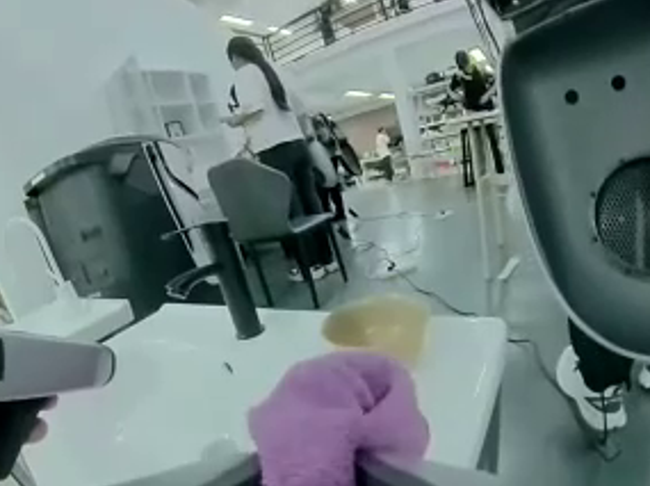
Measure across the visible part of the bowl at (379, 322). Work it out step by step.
Real size ~ 11.0 cm
Edge pixels: (330, 312), (427, 338)
Apparent size = sqrt((427 - 330)**2 + (338 - 312)**2) = 100 px
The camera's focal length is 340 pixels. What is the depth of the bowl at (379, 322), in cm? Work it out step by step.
Distance from the camera = focal length * real size / apparent size = 340 * 11.0 / 100 = 37.4 cm
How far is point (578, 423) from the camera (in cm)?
65.4
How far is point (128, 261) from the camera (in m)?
1.286
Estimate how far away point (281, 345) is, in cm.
42.9
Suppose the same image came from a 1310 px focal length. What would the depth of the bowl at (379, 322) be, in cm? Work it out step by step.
Distance from the camera = focal length * real size / apparent size = 1310 * 11.0 / 100 = 144.1 cm
